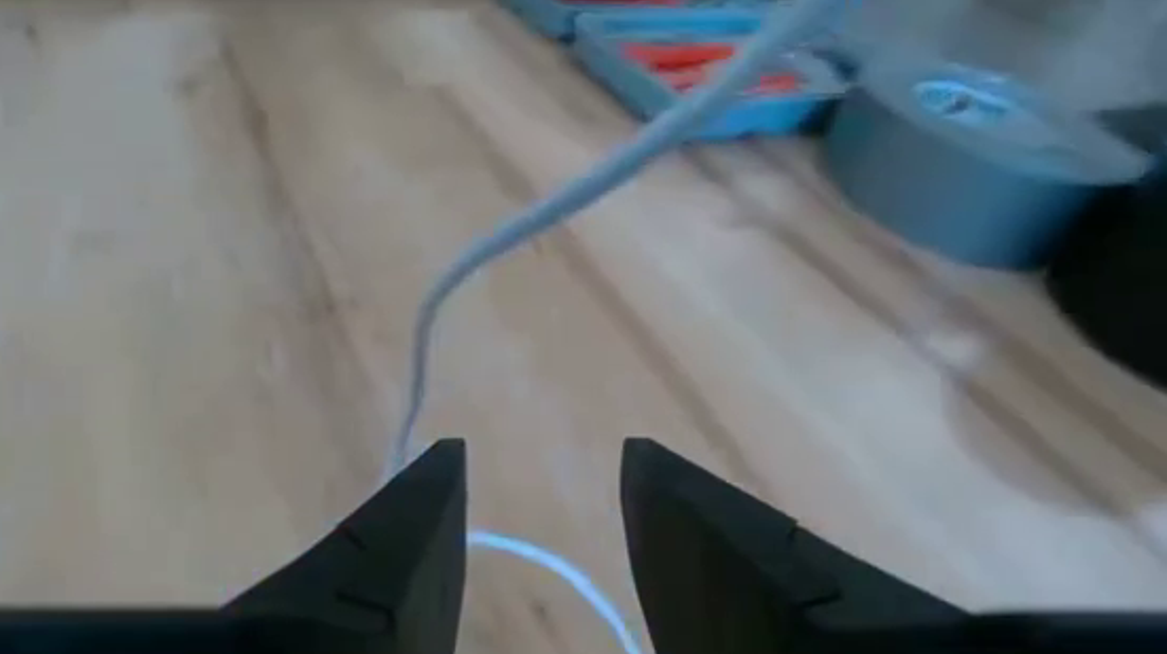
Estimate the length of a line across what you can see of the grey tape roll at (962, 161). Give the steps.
Real size ~ 12.3 cm
Edge pixels: (843, 101), (1074, 216)
Size in the image = sqrt((1074 - 843)**2 + (216 - 101)**2) = 258 px
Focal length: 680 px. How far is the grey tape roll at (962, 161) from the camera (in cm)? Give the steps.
Depth = focal length * real size / size in the image = 680 * 12.3 / 258 = 32.4 cm
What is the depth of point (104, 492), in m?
0.187
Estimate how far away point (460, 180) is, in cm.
32.5
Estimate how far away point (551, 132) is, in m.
0.372
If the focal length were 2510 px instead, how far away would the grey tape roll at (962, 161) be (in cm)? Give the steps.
Depth = focal length * real size / size in the image = 2510 * 12.3 / 258 = 119.7 cm
